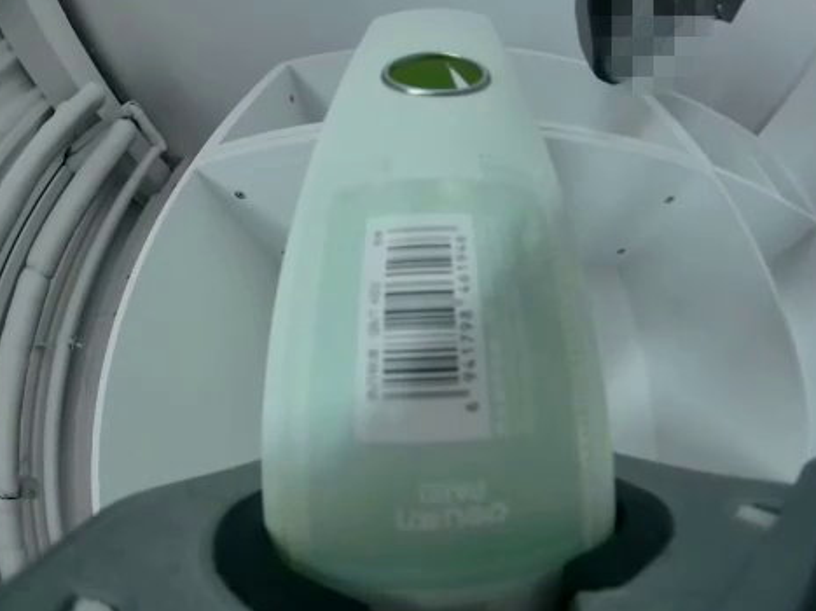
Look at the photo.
> I want to know how far the barcode label is from the camera. No need to be exact. Tell me briefly.
About 7 centimetres from the camera.
> For my lab report, what is the width of the barcode label? No need to be exact. Tell me briefly.
Around 4 centimetres, I'd say.
